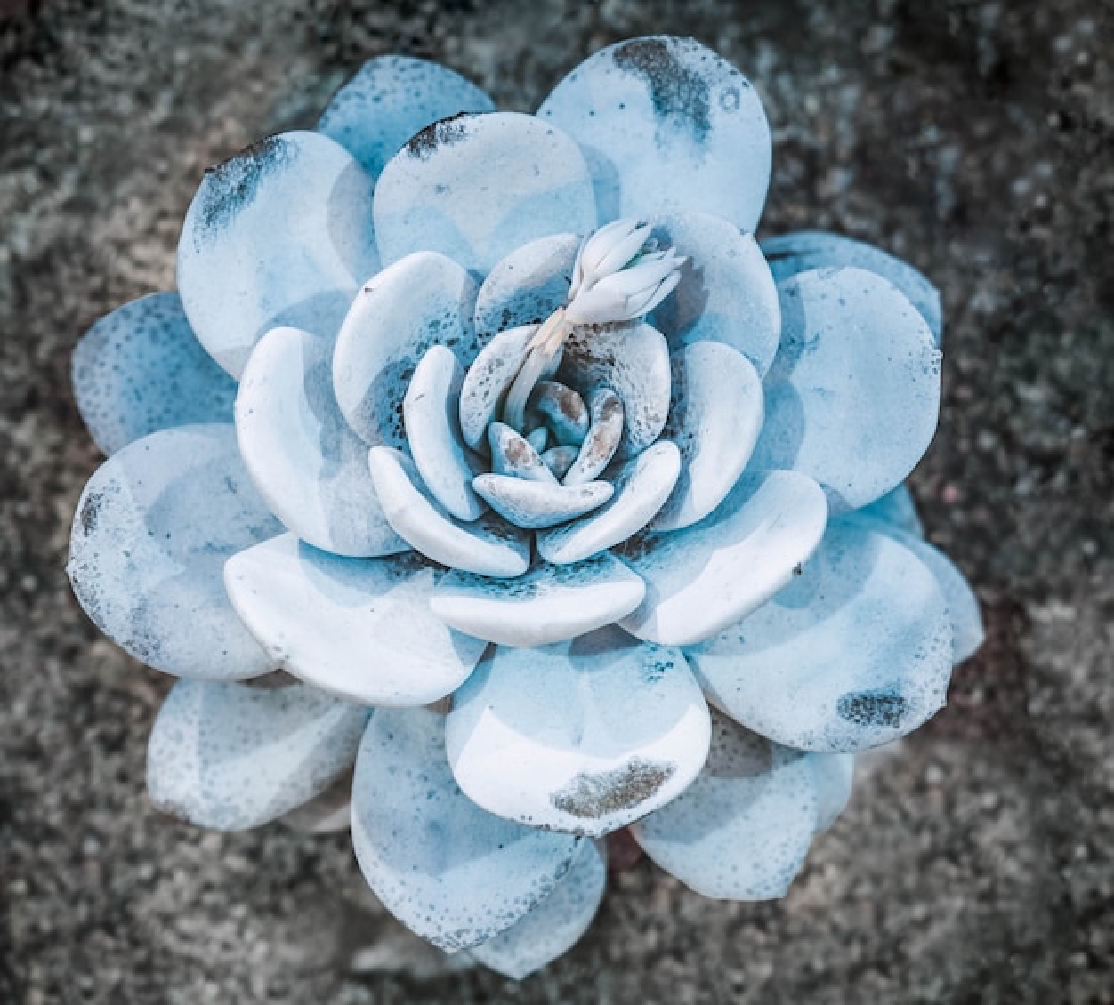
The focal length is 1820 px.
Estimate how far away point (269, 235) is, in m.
0.302
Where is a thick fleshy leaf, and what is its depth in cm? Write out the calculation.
Location: (349, 621)
Opposite edges: (225, 568), (468, 673)
Apparent size = √((468 - 225)² + (673 - 568)²) = 265 px
True size ≈ 4.1 cm
Distance = focal length · true size / apparent size = 1820 · 4.1 / 265 = 28.2 cm
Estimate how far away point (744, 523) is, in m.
0.288
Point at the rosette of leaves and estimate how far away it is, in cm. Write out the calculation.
Location: (518, 493)
Opposite edges: (191, 209), (846, 785)
Apparent size = √((846 - 191)² + (785 - 209)²) = 872 px
True size ≈ 14.4 cm
Distance = focal length · true size / apparent size = 1820 · 14.4 / 872 = 30.1 cm
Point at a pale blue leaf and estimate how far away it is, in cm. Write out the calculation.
Location: (579, 731)
Opposite edges: (447, 746), (707, 719)
Apparent size = √((707 - 447)² + (746 - 719)²) = 261 px
True size ≈ 4.1 cm
Distance = focal length · true size / apparent size = 1820 · 4.1 / 261 = 28.6 cm
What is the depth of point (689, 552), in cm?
29.2
